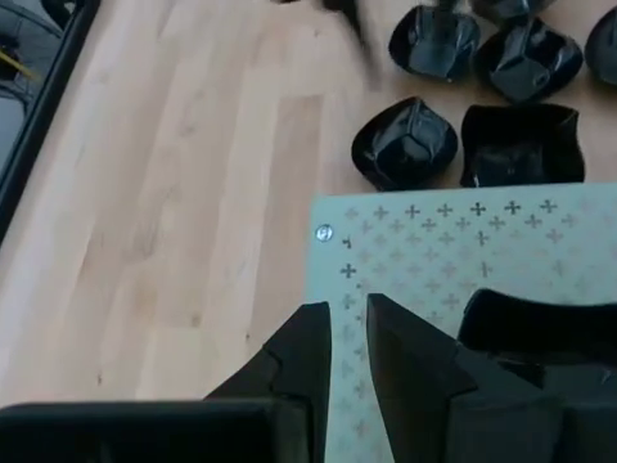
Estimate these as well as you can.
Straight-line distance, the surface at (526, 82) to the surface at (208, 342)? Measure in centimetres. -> 36.3
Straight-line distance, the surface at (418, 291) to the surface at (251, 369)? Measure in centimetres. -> 14.5
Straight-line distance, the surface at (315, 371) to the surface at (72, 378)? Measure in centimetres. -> 37.9
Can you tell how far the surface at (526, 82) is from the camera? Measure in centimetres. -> 37.6
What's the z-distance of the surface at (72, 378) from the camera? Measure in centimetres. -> 36.3
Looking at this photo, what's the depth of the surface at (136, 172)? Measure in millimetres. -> 453
